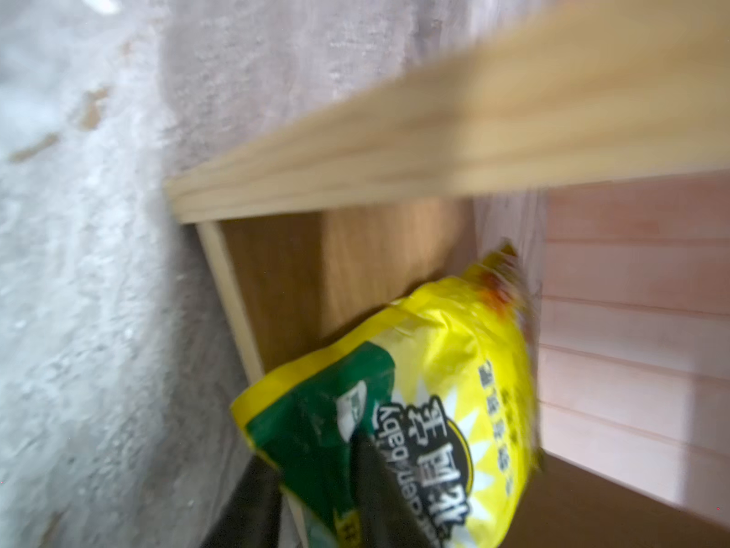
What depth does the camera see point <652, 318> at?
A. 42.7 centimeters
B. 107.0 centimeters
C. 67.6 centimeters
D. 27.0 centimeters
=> A.
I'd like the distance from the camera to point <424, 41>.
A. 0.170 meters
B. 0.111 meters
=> A.
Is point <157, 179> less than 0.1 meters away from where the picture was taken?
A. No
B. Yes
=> B.
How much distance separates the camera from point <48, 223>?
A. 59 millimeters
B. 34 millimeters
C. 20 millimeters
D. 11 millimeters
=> A.
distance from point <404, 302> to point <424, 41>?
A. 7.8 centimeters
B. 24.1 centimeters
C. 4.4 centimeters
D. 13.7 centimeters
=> D.
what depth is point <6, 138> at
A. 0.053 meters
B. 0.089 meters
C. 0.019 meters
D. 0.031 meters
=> A.
